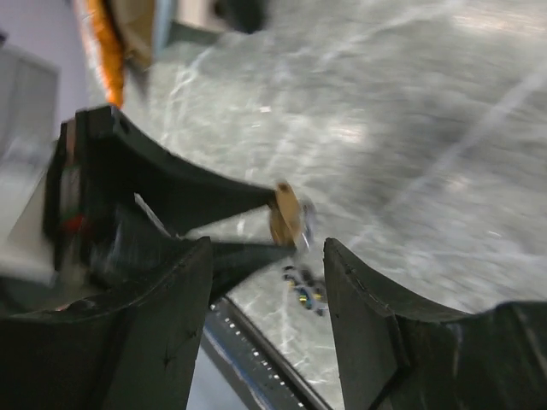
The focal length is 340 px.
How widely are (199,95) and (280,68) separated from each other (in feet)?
0.435

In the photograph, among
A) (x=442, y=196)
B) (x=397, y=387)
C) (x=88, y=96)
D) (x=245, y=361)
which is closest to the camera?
(x=397, y=387)

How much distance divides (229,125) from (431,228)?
222 mm

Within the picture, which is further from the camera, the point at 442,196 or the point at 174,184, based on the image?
the point at 442,196

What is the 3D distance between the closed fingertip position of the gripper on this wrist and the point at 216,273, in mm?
53

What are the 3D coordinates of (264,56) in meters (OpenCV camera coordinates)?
(-0.013, -0.126, 0.288)

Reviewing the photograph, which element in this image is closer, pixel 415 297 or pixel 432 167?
pixel 415 297

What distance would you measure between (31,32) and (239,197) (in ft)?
2.045

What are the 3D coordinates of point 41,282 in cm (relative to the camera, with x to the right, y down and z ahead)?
(-9.0, 3.0, 12.5)

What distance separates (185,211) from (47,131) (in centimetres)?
12.5

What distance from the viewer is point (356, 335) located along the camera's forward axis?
3.35 inches

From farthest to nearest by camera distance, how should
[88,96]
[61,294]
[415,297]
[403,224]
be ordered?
[88,96], [403,224], [61,294], [415,297]

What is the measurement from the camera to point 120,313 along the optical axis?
0.225 ft

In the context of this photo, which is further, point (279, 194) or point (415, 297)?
point (279, 194)

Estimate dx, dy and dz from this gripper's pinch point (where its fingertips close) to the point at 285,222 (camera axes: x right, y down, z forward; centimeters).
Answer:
(0.9, -0.6, 6.4)

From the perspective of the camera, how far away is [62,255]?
12.4 cm

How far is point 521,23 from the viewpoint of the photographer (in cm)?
16.0

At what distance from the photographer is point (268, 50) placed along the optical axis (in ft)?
0.926

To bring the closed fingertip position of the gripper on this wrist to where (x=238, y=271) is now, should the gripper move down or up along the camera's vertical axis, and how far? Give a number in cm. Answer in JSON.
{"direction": "down", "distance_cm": 2.2}

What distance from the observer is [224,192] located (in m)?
0.206

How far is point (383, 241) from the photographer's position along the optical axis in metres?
0.247

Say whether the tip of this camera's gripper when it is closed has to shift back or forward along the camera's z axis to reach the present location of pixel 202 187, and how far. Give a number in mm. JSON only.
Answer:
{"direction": "forward", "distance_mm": 47}

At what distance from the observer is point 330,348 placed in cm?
31.9

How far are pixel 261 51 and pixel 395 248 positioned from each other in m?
0.196

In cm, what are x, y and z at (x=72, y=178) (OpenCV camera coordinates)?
(-8.4, -1.0, 13.5)

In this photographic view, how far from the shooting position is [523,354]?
0.105ft

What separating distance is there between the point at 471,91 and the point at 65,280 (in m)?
0.214
